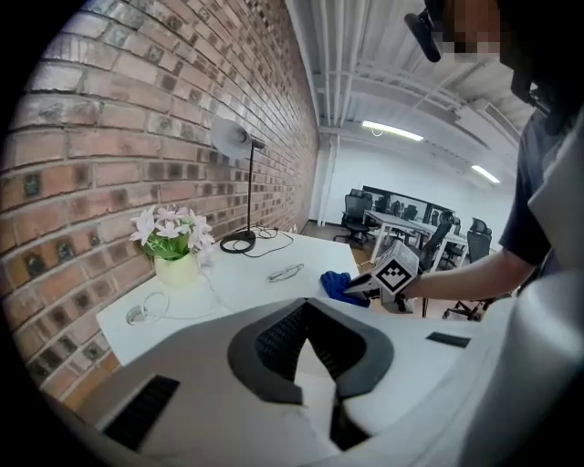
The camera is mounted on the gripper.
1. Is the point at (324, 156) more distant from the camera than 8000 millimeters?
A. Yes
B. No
B.
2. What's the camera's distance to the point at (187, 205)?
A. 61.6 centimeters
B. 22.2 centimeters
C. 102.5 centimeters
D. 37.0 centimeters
D.
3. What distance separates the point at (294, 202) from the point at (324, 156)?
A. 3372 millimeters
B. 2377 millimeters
B.
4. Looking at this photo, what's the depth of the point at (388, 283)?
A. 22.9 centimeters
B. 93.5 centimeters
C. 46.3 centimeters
A.
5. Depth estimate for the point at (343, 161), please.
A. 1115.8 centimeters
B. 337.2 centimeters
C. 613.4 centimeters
B.
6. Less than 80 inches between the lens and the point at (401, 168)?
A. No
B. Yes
A.
